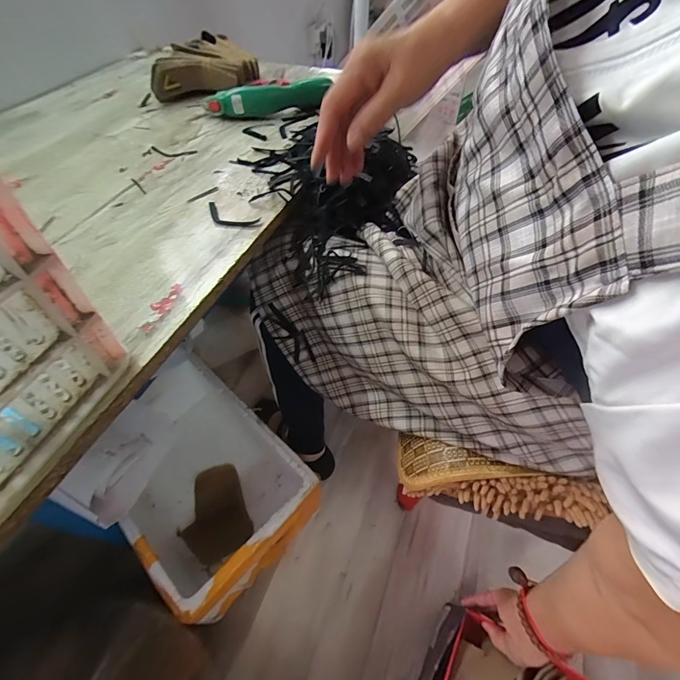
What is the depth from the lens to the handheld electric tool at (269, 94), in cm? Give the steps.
Edges: (205, 105), (329, 88)
Actual size across the view: about 20.4 cm
Apparent size = sqrt((329 - 205)^2 + (105 - 88)^2) = 125 px
Focal length: about 360 px
Depth = focal length * actual size / apparent size = 360 * 20.4 / 125 = 58.8 cm
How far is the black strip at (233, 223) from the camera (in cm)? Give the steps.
Edges: (208, 204), (259, 224)
Actual size across the view: about 6.5 cm
Apparent size = sqrt((259 - 208)^2 + (224 - 204)^2) = 55 px
Depth = focal length * actual size / apparent size = 360 * 6.5 / 55 = 42.5 cm
